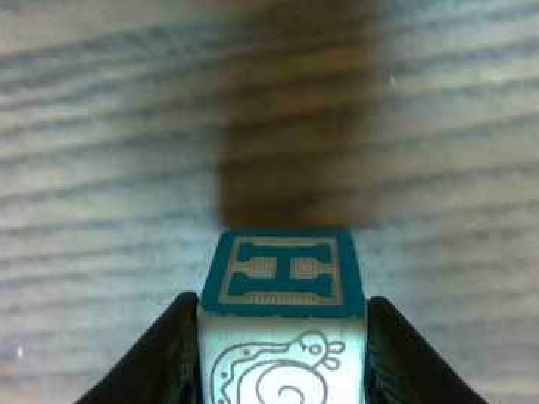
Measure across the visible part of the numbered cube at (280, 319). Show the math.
Actual size ≈ 2.7 cm
Edges: (198, 319), (365, 319)
Size in the image = 365 - 198 = 167 px
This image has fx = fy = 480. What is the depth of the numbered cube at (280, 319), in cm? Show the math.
Distance from the camera = focal length × actual size / size in the image = 480 × 2.7 / 167 = 7.8 cm
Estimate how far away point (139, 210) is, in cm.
11.0
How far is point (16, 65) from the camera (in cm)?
9.8
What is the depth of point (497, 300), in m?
0.117
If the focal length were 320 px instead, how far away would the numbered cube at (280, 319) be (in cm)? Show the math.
Distance from the camera = focal length × actual size / size in the image = 320 × 2.7 / 167 = 5.2 cm
